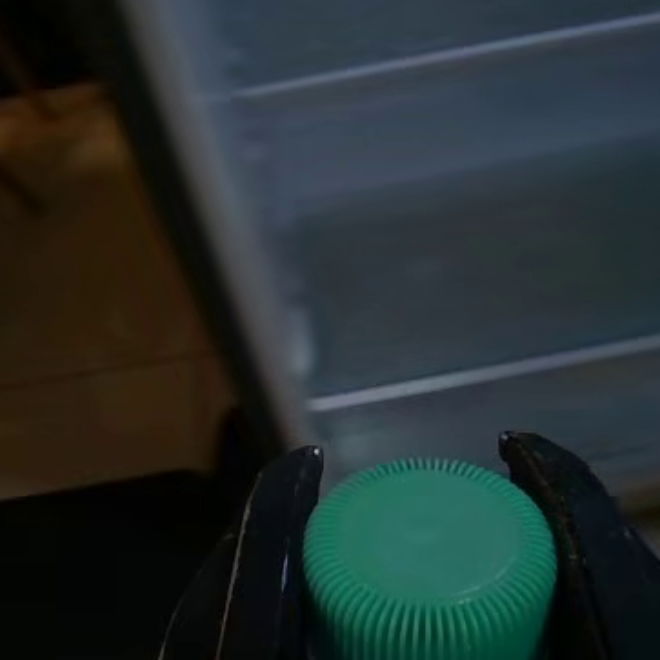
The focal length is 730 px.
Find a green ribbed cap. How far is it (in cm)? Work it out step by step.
Pixel: (430, 564)
Endpoints: (310, 592), (551, 592)
Span in pixels = 551 - 310 = 241 px
Actual span: about 2.5 cm
Depth = focal length * actual span / span in pixels = 730 * 2.5 / 241 = 7.6 cm
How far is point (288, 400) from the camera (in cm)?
50.7
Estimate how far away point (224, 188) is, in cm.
40.4
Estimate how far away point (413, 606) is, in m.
0.071
